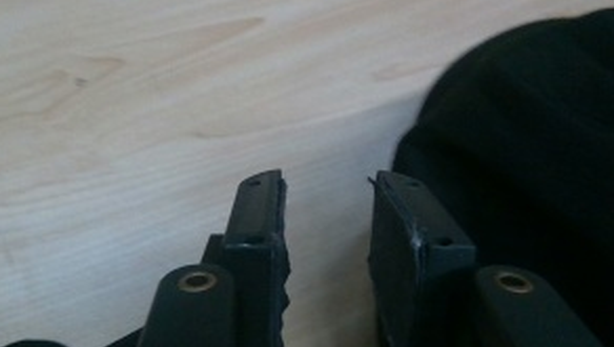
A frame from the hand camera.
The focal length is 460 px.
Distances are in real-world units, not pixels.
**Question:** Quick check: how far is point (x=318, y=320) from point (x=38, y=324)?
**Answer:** Straight line: 10.2 centimeters.

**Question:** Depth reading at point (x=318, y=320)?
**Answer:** About 17.3 centimeters.

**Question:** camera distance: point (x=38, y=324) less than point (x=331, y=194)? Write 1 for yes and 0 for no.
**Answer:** 1

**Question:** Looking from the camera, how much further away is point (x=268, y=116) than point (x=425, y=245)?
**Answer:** Approximately 13.2 centimeters.

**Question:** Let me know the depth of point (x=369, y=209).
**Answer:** That's 19.7 centimeters.

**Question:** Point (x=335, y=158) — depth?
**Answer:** Estimated at 20.6 centimeters.

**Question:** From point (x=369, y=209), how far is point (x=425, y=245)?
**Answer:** About 11.9 centimeters.

